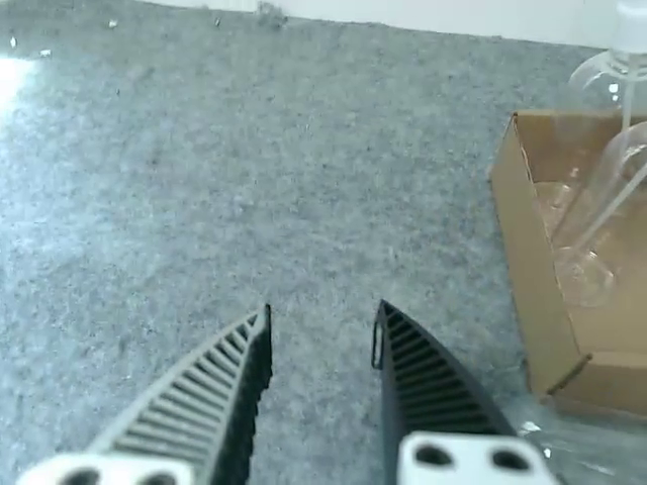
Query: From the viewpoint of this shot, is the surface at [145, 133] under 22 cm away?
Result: no
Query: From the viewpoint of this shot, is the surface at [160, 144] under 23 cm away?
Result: no
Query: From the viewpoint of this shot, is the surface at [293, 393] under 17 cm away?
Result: no
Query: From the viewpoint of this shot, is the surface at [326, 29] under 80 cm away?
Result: yes
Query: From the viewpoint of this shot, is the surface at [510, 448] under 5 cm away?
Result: no
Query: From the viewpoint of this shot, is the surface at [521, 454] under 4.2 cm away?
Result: no
